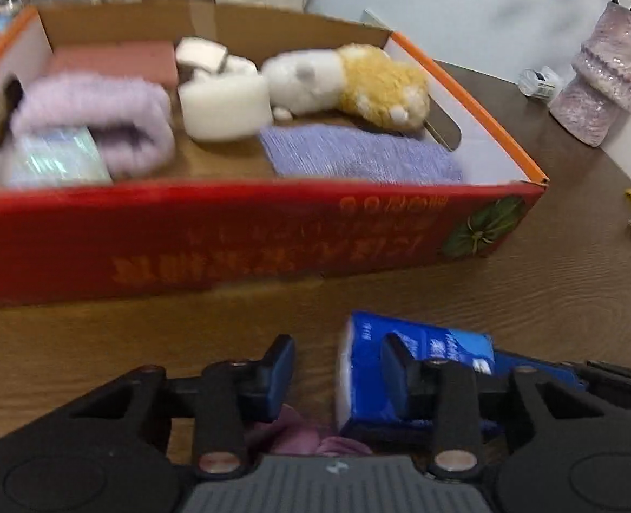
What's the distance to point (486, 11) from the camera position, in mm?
784 millimeters
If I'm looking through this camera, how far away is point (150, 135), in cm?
20.7 centimeters
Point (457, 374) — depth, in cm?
9.5 centimeters
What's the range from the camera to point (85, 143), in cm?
15.9 centimeters
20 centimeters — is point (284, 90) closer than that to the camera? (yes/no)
no
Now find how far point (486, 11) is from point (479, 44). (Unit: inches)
3.6 inches
